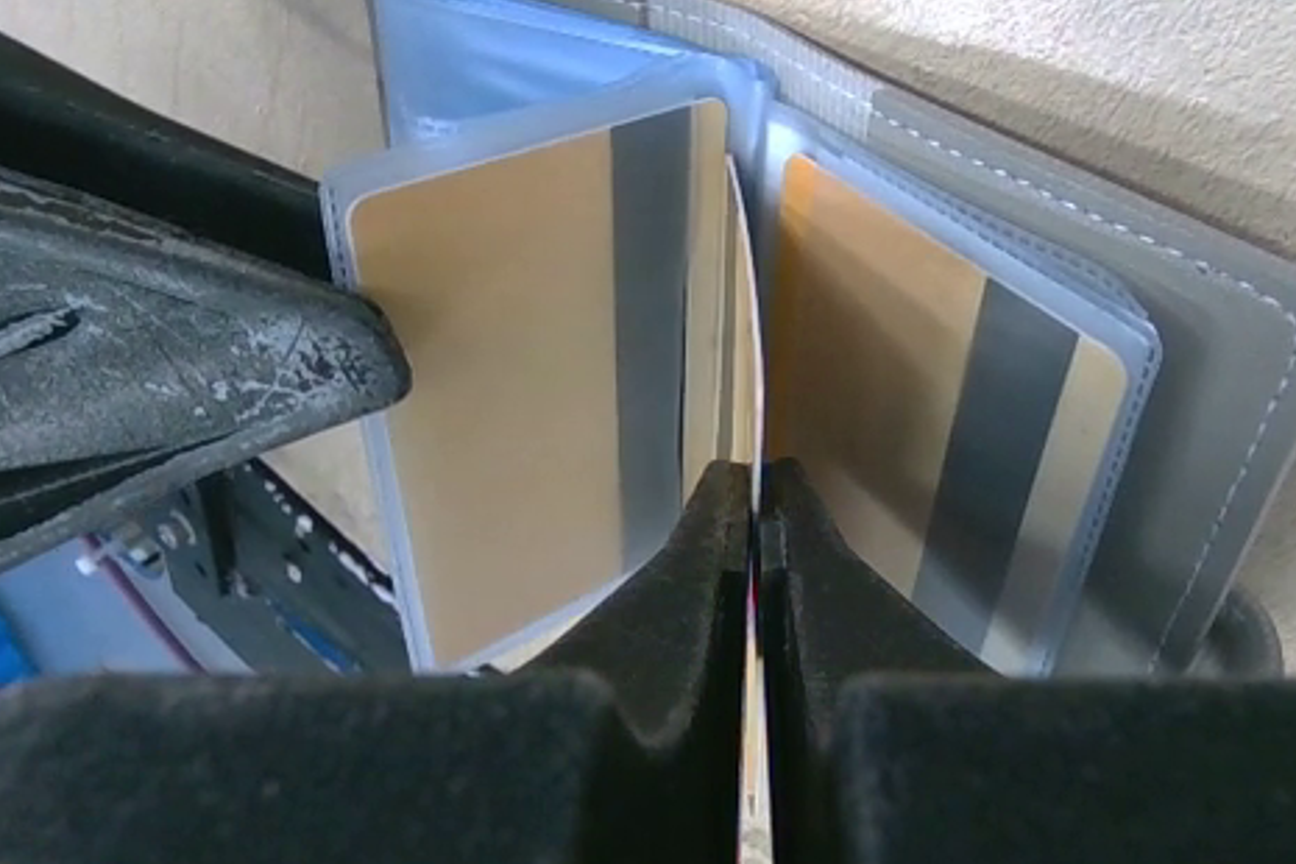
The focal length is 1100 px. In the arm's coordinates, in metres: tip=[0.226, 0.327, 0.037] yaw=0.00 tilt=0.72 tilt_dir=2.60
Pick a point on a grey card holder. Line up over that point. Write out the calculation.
Grey card holder: pixel (1252, 333)
Where the gripper would land: (823, 425)
Gap right in the image ≈ 0.053 m
Gap up in the image ≈ 0.029 m
Image right, in the arm's axes = (cos(yaw), sin(yaw)) = (cos(0.00), sin(0.00)) = (1.000, 0.000)
Image up, in the arm's axes = (-sin(yaw), cos(yaw)) = (0.000, 1.000)
Move = gap right × image right + gap up × image up = 0.053 × (1.000, 0.000) + 0.029 × (0.000, 1.000) = (0.053, 0.029) m
Target = tip + move = (0.226, 0.327) + (0.053, 0.029) = (0.279, 0.356) m
Length of the move = √(0.053² + 0.029²) = 0.060 m
Lined up to begin with (within 0.02 m)? 0.060 ≥ 0.02, so no
